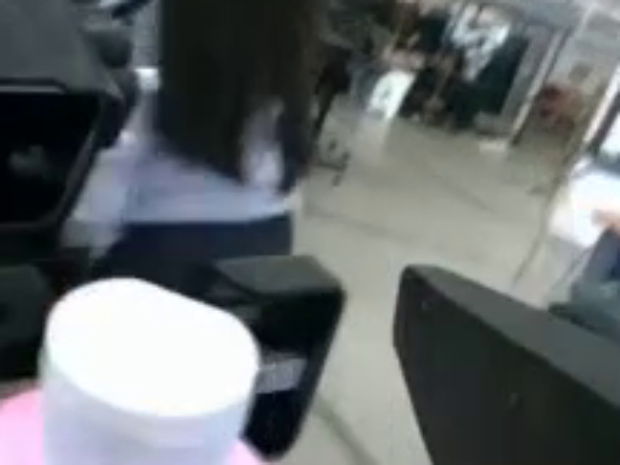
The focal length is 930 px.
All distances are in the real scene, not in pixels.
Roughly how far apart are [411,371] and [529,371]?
0.074 feet

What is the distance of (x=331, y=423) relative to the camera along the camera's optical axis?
3.086 m

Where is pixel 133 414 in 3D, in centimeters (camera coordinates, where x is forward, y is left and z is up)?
(12.5, 2.4, -2.4)

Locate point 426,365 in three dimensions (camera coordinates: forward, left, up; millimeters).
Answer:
(108, -12, -14)

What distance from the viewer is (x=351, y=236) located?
518.5 centimetres

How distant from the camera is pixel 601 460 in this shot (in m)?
0.083

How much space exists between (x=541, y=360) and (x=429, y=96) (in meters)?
5.806

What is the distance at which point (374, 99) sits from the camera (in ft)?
19.241

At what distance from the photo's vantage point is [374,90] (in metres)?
5.847

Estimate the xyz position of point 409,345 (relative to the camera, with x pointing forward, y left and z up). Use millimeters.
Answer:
(112, -10, -12)

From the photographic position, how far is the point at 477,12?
5626 mm

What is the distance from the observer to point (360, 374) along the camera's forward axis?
140.30 inches

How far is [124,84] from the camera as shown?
0.661ft

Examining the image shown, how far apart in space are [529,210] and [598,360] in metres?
5.774

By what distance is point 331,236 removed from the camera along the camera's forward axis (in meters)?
5.055
